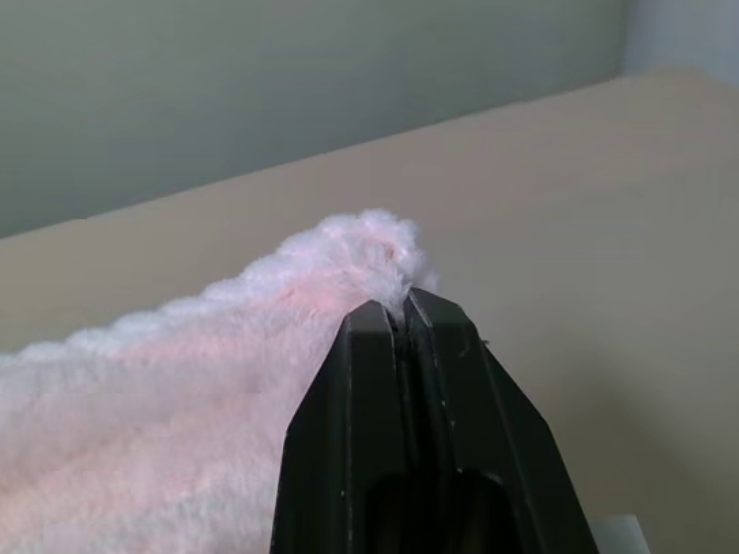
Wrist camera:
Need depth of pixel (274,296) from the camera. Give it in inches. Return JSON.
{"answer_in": 4.3}
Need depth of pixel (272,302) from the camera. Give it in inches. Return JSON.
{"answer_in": 4.3}
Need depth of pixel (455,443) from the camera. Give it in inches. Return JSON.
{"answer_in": 2.4}
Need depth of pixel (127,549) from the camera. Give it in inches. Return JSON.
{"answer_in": 3.7}
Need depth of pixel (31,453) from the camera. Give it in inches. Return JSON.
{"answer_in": 4.2}
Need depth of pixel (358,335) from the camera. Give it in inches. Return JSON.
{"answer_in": 3.1}
